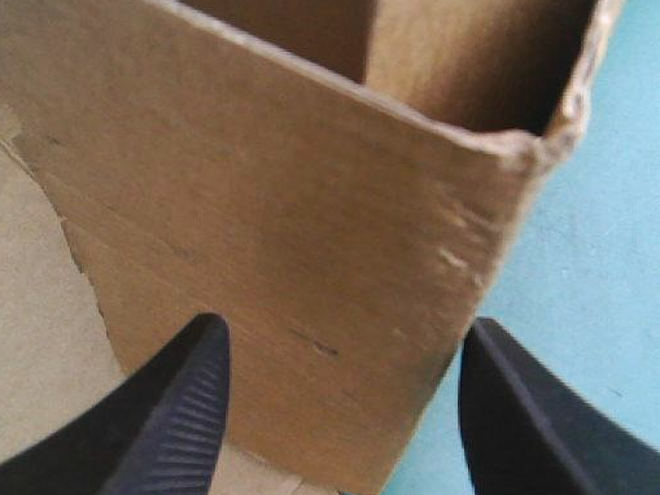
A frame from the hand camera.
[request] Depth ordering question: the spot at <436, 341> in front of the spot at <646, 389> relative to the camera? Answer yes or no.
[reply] Yes.
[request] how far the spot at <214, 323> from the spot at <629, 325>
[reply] 19 cm.
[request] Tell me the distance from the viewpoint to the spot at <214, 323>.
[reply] 11 cm.
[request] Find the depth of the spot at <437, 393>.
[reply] 24 cm.
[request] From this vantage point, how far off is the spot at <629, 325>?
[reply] 25 cm.
